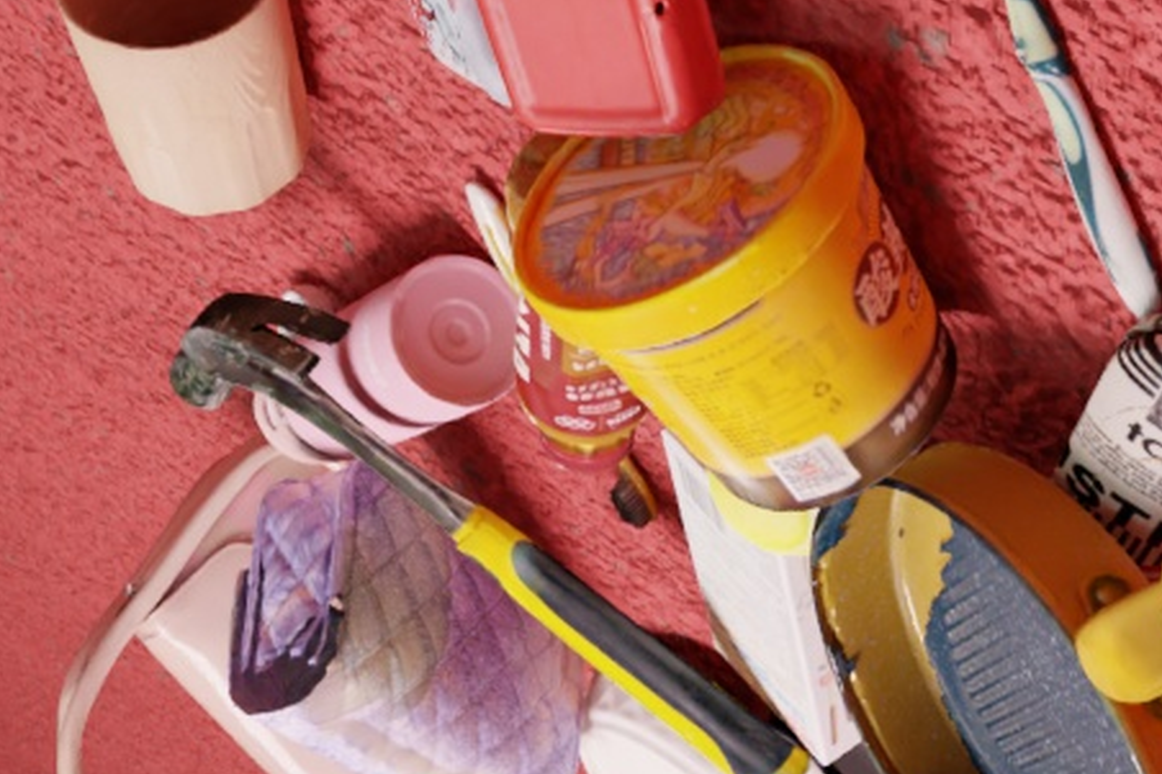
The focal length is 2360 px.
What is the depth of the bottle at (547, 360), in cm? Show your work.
Edges: (519, 152), (611, 464)
True size parallel to the image plane ≈ 12.5 cm
Size in pixels = √((611 − 519)² + (464 − 152)²) = 325 px
Depth = focal length × true size ÷ size in pixels = 2360 × 12.5 ÷ 325 = 90.8 cm
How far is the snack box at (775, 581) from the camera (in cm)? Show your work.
Edges: (667, 435), (827, 766)
True size parallel to the image plane ≈ 15.3 cm
Size in pixels = √((827 − 667)² + (766 − 435)²) = 368 px
Depth = focal length × true size ÷ size in pixels = 2360 × 15.3 ÷ 368 = 98.1 cm
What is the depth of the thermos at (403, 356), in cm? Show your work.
Edges: (268, 439), (516, 297)
True size parallel to the image plane ≈ 12.8 cm
Size in pixels = √((516 − 268)² + (439 − 297)²) = 286 px
Depth = focal length × true size ÷ size in pixels = 2360 × 12.8 ÷ 286 = 105.6 cm
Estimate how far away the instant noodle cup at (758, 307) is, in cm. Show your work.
Edges: (626, 136), (826, 508)
True size parallel to the image plane ≈ 13.6 cm
Size in pixels = √((826 − 626)² + (508 − 136)²) = 422 px
Depth = focal length × true size ÷ size in pixels = 2360 × 13.6 ÷ 422 = 76.1 cm
